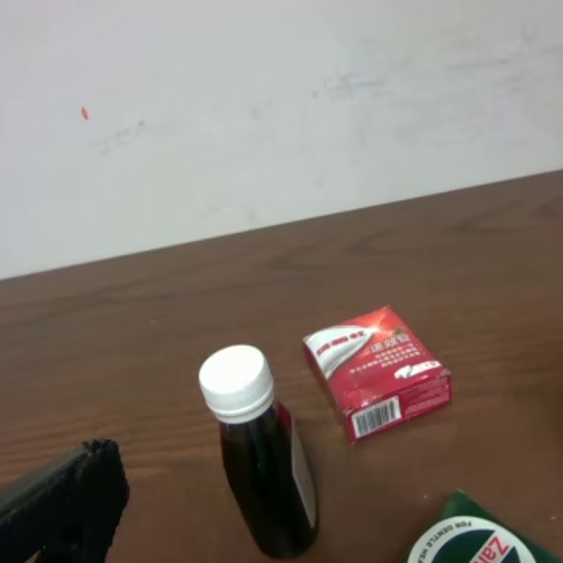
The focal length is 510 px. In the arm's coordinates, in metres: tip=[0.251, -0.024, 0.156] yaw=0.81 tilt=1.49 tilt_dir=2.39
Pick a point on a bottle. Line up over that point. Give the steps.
Bottle: pixel (266, 469)
Going straight down, the gripper lands: below the image
Error right in the image ≈ -0.054 m
Error up in the image ≈ 0.090 m
Image right, in the arm's axes = (cos(yaw), sin(yaw)) = (cos(0.81), sin(0.81)) = (0.689, 0.724)
Image up, in the arm's axes = (-sin(yaw), cos(yaw)) = (-0.724, 0.689)
Move = error right × image right + error up × image up = -0.054 × (0.689, 0.724) + 0.090 × (-0.724, 0.689) = (-0.102, 0.023) m
Goal = tip + move = (0.251, -0.024) + (-0.102, 0.023) = (0.149, -0.001) m
Length of the move = √((-0.102)² + 0.023²) = 0.105 m
Lined up already (within 0.02 m)? 0.105 ≥ 0.02, so no
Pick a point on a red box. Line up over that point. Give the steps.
Red box: pixel (374, 366)
Going straight down, the gripper lands: below the image
Error right in the image ≈ -0.004 m
Error up in the image ≈ 0.185 m
Image right, in the arm's axes = (cos(yaw), sin(yaw)) = (cos(0.81), sin(0.81)) = (0.689, 0.724)
Image up, in the arm's axes = (-sin(yaw), cos(yaw)) = (-0.724, 0.689)
Move = error right × image right + error up × image up = -0.004 × (0.689, 0.724) + 0.185 × (-0.724, 0.689) = (-0.137, 0.125) m
Goal = tip + move = (0.251, -0.024) + (-0.137, 0.125) = (0.114, 0.101) m
Length of the move = √((-0.137)² + 0.125²) = 0.185 m
Lined up already (within 0.02 m)? 0.185 ≥ 0.02, so no
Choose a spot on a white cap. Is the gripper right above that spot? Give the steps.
White cap: pixel (235, 376)
Going straight down, the gripper lands: below the image
Error right in the image ≈ -0.059 m
Error up in the image ≈ 0.104 m
Image right, in the arm's axes = (cos(yaw), sin(yaw)) = (cos(0.81), sin(0.81)) = (0.689, 0.724)
Image up, in the arm's axes = (-sin(yaw), cos(yaw)) = (-0.724, 0.689)
Move = error right × image right + error up × image up = -0.059 × (0.689, 0.724) + 0.104 × (-0.724, 0.689) = (-0.116, 0.029) m
Goal = tip + move = (0.251, -0.024) + (-0.116, 0.029) = (0.135, 0.005) m
Length of the move = √((-0.116)² + 0.029²) = 0.120 m
Lined up (within 0.02 m)? 0.120 ≥ 0.02, so no
